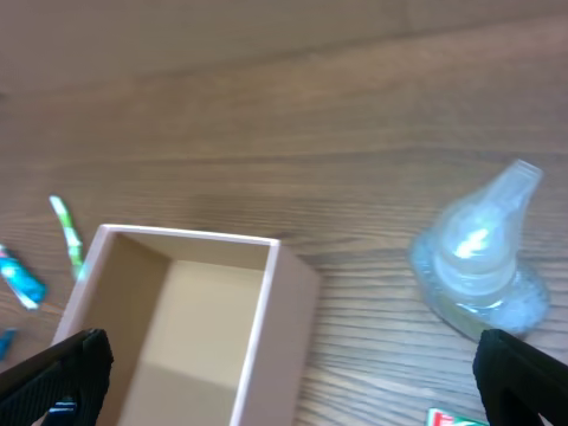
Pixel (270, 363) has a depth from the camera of 11.0 in.
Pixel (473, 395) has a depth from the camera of 11.1 in.
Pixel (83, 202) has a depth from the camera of 21.8 in.
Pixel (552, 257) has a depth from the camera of 11.8 in.
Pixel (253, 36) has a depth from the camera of 19.4 in.
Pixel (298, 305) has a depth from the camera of 12.7 in.
